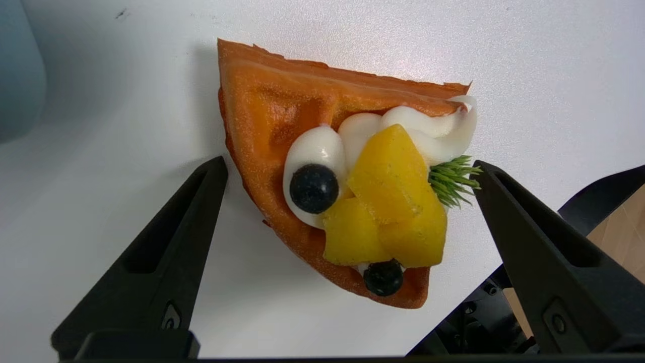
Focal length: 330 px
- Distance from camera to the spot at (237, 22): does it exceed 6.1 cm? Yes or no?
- yes
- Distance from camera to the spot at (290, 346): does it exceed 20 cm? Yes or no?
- no
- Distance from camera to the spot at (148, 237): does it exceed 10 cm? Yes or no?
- no
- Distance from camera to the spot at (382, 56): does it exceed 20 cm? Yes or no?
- no
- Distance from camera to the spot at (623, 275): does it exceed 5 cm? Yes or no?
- yes
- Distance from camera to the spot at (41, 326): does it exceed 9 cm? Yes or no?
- yes
